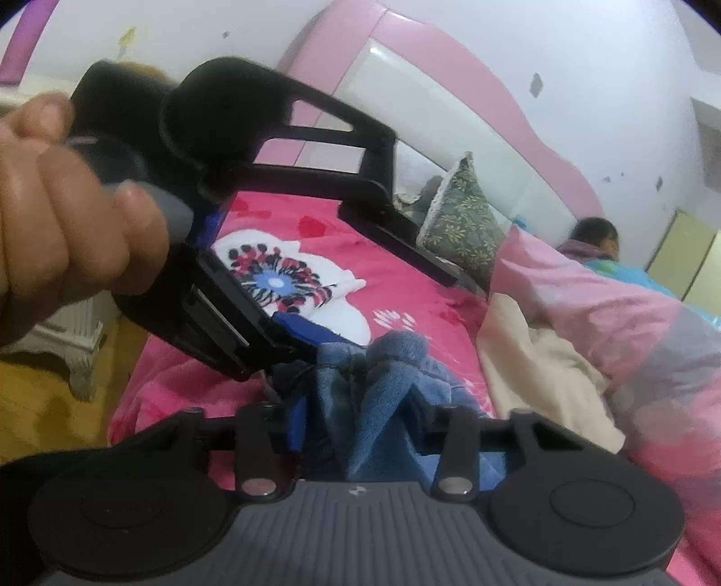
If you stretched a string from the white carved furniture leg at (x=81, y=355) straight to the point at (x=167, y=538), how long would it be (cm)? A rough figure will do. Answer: 62
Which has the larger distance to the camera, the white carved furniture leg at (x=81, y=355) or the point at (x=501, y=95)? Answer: point at (x=501, y=95)
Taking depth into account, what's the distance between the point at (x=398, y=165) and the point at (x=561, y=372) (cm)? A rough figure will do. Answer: 58
